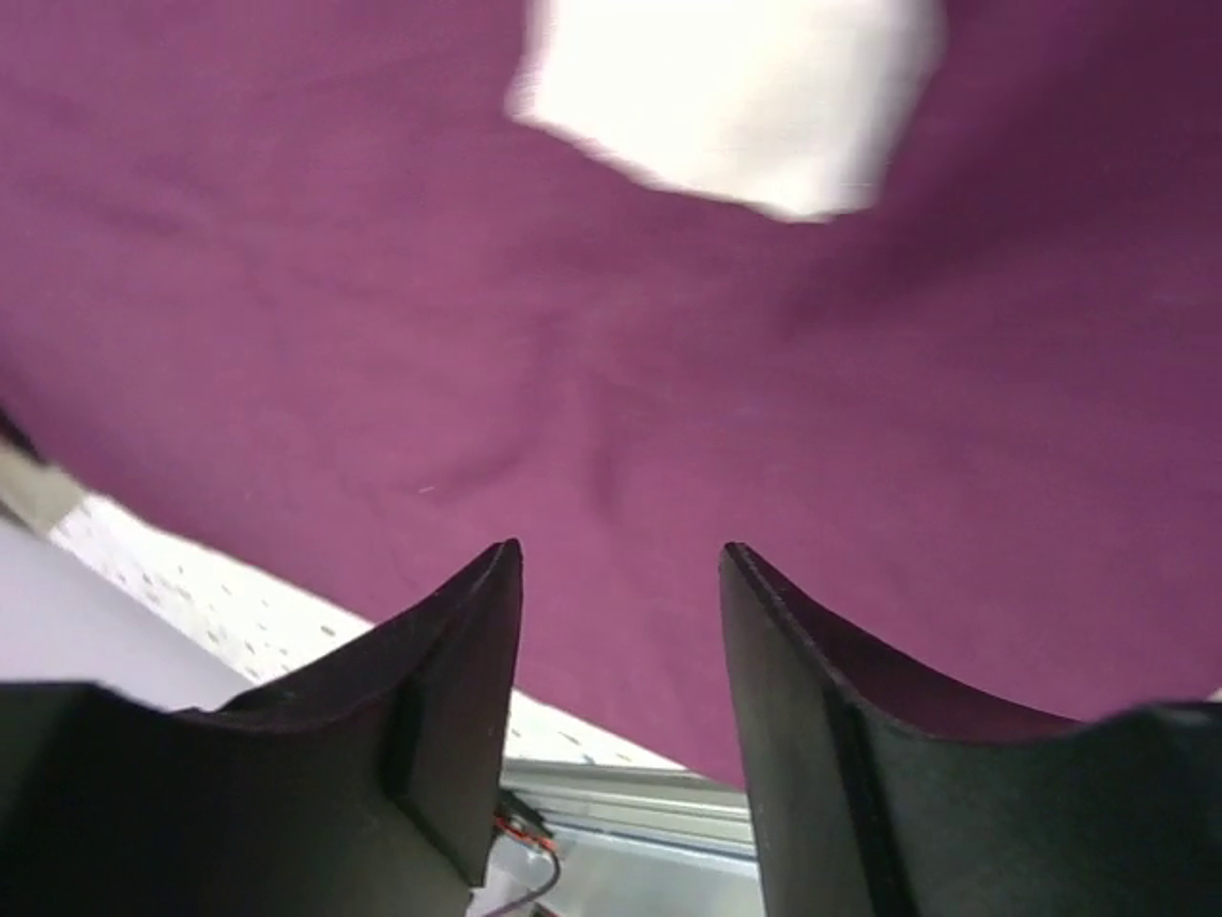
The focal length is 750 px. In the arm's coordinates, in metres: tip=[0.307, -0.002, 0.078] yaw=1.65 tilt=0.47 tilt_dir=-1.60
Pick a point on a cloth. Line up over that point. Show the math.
Cloth: at (770, 106)
Spot straight below the gripper: (736, 372)
Offset right in the picture: about 0.000 m
Offset up in the picture: about 0.067 m
Picture right, in the arm's axes = (cos(yaw), sin(yaw)) = (cos(1.65), sin(1.65)) = (-0.079, 0.997)
Picture up, in the arm's axes = (-sin(yaw), cos(yaw)) = (-0.997, -0.079)
Move = offset right * picture right + offset up * picture up = 0.000 * (-0.079, 0.997) + 0.067 * (-0.997, -0.079) = (-0.067, -0.005) m
Goal = tip + move = (0.307, -0.002) + (-0.067, -0.005) = (0.240, -0.007) m
Distance to move = sqrt((-0.067)^2 + (-0.005)^2) = 0.067 m
Lined up before moving (within 0.02 m)? 0.067 >= 0.02, so no
